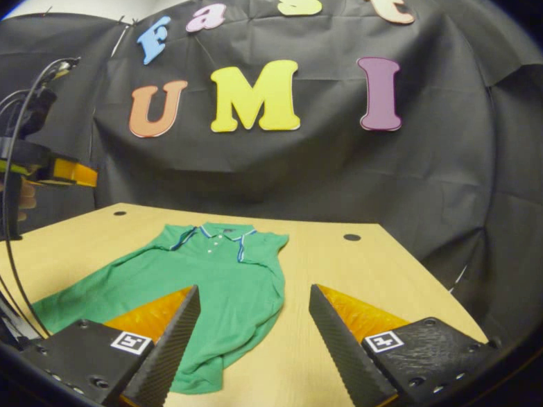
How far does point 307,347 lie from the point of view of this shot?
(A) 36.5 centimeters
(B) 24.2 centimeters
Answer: (B)
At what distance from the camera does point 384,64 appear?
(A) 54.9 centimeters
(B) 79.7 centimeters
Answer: (A)
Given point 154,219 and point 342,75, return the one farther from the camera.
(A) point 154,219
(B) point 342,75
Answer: (A)
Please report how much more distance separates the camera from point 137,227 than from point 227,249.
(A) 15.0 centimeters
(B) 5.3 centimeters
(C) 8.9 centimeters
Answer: (C)
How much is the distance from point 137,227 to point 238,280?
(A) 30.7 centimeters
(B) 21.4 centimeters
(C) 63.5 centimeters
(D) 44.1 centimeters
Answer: (D)
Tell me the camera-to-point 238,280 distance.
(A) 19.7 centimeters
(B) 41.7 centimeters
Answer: (B)
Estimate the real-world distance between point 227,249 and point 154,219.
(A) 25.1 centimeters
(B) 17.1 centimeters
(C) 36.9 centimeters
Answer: (C)
